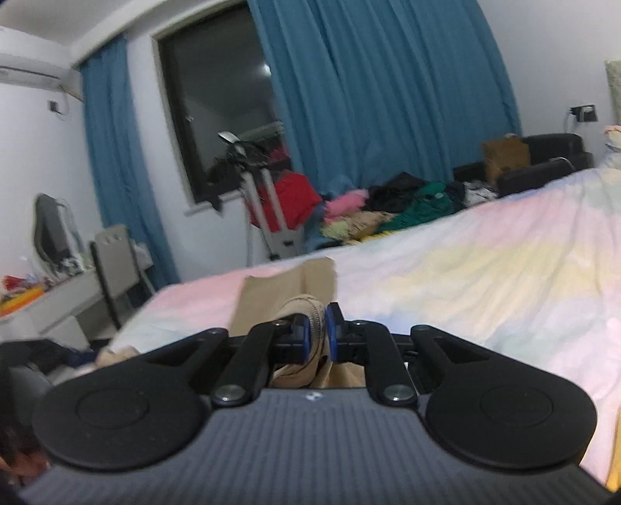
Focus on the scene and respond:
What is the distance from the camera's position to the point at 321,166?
1.634m

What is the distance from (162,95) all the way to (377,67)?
147.0 cm

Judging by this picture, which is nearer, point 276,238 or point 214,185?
point 276,238

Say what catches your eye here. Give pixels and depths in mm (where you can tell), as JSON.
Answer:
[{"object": "tripod", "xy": [268, 202]}, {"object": "bed", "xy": [485, 280], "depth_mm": 419}, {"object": "desk", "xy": [51, 307]}, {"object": "black sofa", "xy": [543, 163]}, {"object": "sweatshirt", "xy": [287, 295]}]

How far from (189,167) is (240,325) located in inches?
66.99

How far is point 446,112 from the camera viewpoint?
1.537m

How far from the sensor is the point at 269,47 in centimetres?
146.1

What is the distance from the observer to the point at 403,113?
1578 mm

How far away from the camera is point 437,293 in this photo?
0.435m

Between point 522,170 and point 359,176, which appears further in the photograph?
point 359,176

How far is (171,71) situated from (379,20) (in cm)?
150.8

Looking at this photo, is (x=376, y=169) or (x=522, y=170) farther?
(x=376, y=169)

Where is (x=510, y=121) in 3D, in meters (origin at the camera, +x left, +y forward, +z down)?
(-1.352, 1.543, -0.829)

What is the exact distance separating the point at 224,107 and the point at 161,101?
476mm

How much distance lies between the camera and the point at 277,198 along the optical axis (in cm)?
141.3

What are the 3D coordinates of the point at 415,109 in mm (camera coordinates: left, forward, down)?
(-612, 1558, -798)

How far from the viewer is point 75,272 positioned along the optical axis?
1.186m

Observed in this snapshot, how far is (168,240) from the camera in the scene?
187.1cm
